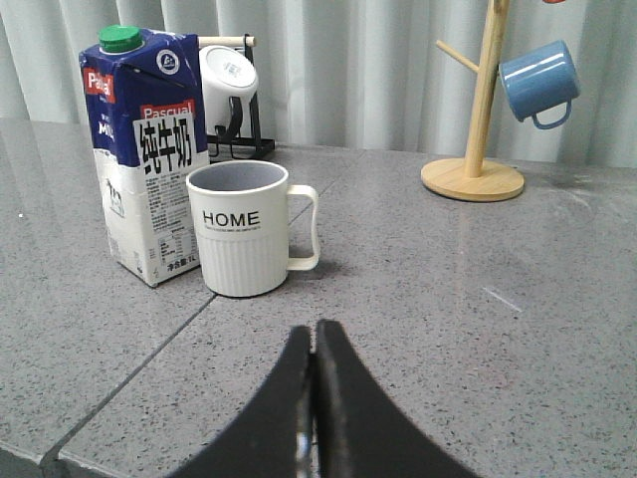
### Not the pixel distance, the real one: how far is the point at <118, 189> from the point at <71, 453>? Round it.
20 cm

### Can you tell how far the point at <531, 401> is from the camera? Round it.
30 cm

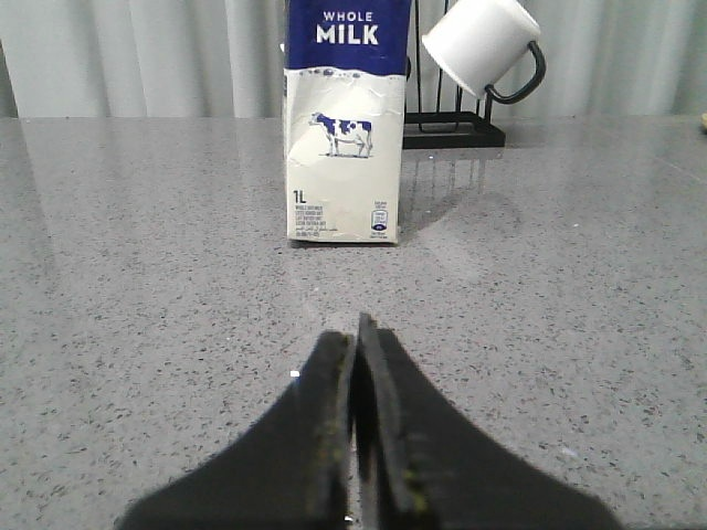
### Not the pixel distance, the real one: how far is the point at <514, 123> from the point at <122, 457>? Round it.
65 cm

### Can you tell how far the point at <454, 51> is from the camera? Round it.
54 cm

